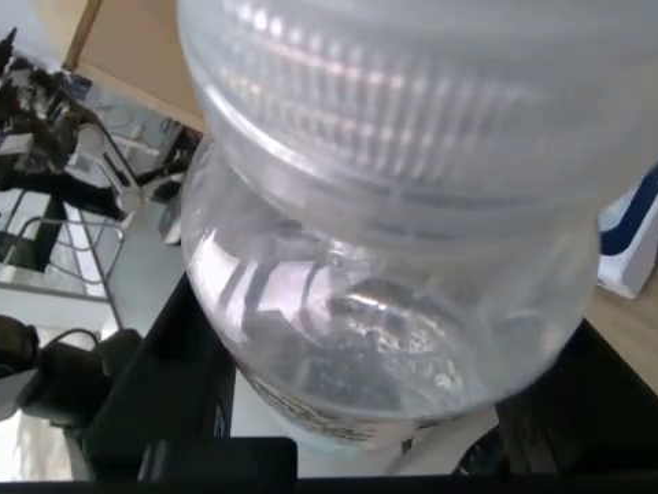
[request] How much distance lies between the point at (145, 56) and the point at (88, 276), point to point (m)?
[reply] Around 2.381 meters.
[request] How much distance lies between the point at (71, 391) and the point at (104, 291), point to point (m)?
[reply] Around 2.385 meters.
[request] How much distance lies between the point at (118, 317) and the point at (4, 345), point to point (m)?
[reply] Around 2.166 meters.
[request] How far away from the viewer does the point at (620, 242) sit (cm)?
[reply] Around 27.8 centimeters.
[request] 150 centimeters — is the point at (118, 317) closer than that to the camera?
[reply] No.
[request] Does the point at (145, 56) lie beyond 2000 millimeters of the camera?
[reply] No.
